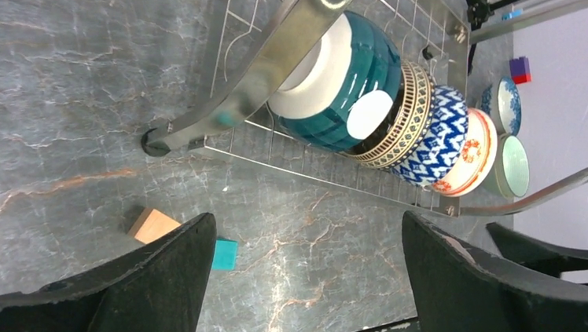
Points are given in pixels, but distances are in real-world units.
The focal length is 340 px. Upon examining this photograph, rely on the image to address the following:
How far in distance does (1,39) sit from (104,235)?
14.6 centimetres

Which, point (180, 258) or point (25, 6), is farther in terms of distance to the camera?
point (25, 6)

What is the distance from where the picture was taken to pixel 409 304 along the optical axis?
1.593 feet

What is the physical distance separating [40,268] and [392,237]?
1.283 feet

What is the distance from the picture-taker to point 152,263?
90 millimetres

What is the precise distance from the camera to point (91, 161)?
25.8 centimetres

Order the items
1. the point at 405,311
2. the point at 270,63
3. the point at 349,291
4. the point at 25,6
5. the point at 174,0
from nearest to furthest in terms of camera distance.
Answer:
the point at 270,63 < the point at 25,6 < the point at 174,0 < the point at 349,291 < the point at 405,311

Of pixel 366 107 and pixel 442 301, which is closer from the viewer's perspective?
pixel 442 301

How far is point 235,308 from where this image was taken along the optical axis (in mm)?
319

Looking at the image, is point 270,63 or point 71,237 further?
point 71,237

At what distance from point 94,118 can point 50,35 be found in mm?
62

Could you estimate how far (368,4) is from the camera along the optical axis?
46.5 centimetres

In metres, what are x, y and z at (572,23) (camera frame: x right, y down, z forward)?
(0.633, -0.325, 0.739)

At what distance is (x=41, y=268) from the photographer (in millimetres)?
236

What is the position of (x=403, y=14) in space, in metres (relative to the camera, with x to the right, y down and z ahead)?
(0.169, -0.233, 0.517)

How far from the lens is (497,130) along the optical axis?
0.611m

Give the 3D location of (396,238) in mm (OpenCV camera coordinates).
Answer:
(147, 103, 475)

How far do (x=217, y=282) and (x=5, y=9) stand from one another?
0.253 metres

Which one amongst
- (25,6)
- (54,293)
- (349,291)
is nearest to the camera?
(54,293)

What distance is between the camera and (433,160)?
1.071 ft

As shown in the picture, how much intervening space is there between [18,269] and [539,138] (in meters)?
0.926

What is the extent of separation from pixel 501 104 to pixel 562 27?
30.1 cm

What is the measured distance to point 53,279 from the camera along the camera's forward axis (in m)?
0.239
